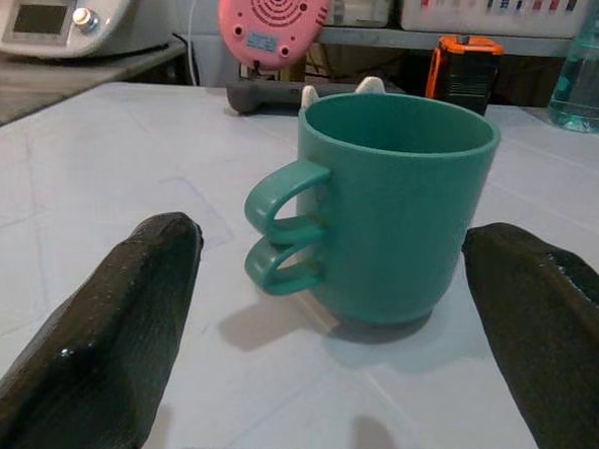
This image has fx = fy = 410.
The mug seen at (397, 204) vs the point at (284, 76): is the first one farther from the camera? No.
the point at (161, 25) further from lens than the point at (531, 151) Yes.
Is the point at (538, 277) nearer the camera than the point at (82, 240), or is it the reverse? point at (538, 277)
